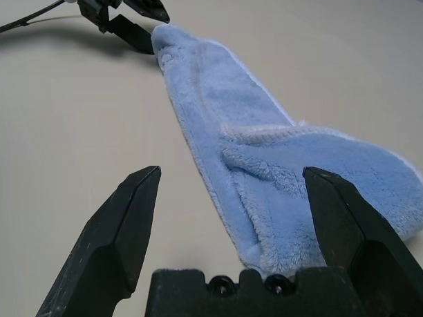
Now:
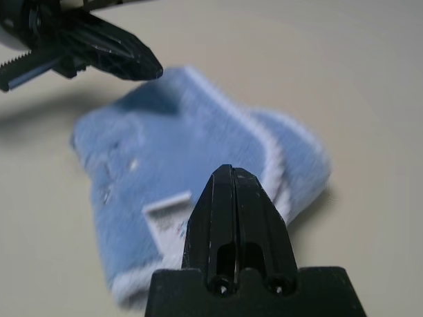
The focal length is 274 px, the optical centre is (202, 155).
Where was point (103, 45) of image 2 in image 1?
moved
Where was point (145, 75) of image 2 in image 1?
moved
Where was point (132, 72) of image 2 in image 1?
moved
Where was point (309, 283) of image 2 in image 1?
on the gripper
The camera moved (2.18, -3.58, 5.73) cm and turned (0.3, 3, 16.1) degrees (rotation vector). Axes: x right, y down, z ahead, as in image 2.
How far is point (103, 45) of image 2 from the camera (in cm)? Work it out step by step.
In image 1: it moved, so can't triangulate
Depth ≈ 19.5 cm
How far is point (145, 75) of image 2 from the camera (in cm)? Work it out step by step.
In image 1: it moved, so can't triangulate
Depth ≈ 20.3 cm
